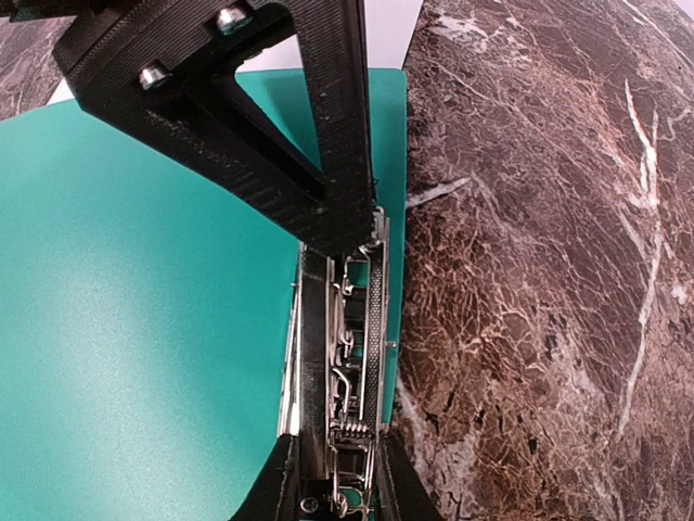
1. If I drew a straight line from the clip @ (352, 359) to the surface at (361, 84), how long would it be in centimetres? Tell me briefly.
Roughly 7.1 cm.
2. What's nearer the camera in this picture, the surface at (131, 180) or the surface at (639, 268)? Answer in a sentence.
The surface at (639, 268) sits closer.
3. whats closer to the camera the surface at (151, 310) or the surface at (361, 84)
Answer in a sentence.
Pretty sure it's the surface at (361, 84).
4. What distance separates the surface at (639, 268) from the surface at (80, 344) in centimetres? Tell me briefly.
~21.3 cm
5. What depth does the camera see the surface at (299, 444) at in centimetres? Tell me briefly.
About 9.4 cm from the camera.
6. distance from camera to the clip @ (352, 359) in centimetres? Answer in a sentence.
I'd say 10.2 cm.
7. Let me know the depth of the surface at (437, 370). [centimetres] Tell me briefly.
About 10.7 cm from the camera.
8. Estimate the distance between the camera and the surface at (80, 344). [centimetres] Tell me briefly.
Close to 11.6 cm.
